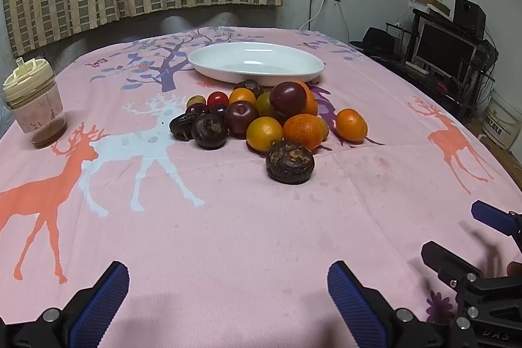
Operator: the dark round fruit located at x=289, y=162 broader than 2cm
Answer yes or no.
Robot: Yes.
Operator: checking depth order, the white oval dish or the dark round fruit located at x=289, y=162 nearer the camera?
Robot: Of the white oval dish and the dark round fruit located at x=289, y=162, the camera is closer to the dark round fruit.
Operator: The dark round fruit located at x=289, y=162 and the white oval dish located at x=267, y=63: distance?
Robot: The vector from the dark round fruit located at x=289, y=162 to the white oval dish located at x=267, y=63 has a length of 35.1cm.
